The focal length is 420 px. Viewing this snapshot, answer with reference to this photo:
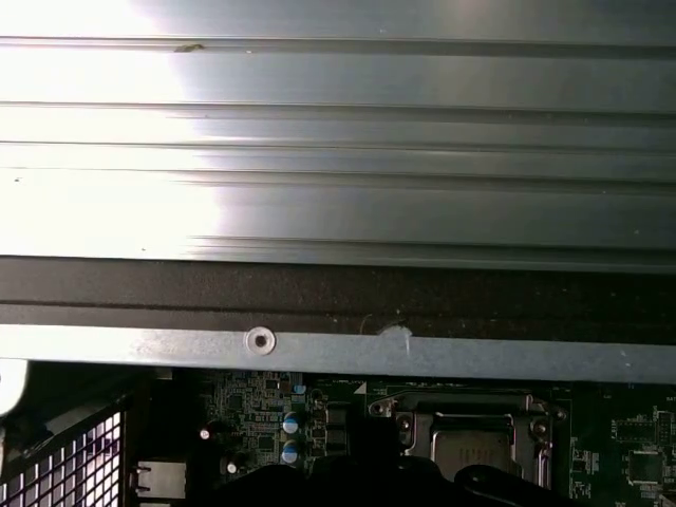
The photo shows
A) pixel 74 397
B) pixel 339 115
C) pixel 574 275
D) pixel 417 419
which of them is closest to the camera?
pixel 574 275

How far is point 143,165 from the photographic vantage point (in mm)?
255

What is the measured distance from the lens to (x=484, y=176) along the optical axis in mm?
250

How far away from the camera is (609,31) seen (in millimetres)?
236

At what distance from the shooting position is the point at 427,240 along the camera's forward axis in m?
0.258

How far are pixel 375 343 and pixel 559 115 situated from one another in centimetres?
23.2

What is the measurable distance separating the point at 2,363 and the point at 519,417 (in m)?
0.215

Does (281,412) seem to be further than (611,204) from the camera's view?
No

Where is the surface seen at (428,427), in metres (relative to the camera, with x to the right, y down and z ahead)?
(0.046, 0.085, 0.211)

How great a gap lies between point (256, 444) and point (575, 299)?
19.3 centimetres

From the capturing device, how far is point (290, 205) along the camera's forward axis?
0.845 ft

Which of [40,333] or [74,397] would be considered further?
[74,397]

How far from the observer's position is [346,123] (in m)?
0.248

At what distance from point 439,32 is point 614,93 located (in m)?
0.107

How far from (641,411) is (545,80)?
189mm

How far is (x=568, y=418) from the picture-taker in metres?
0.216

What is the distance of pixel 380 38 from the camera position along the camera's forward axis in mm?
241

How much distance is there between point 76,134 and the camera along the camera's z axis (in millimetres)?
252

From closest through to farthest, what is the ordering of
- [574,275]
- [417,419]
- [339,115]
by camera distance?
[574,275] < [417,419] < [339,115]

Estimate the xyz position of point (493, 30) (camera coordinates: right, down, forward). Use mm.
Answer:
(90, -132, 238)

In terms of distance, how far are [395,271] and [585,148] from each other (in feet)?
0.760

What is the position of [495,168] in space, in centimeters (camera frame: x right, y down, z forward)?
(9.4, -5.4, 24.9)

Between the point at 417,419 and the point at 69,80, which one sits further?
the point at 69,80
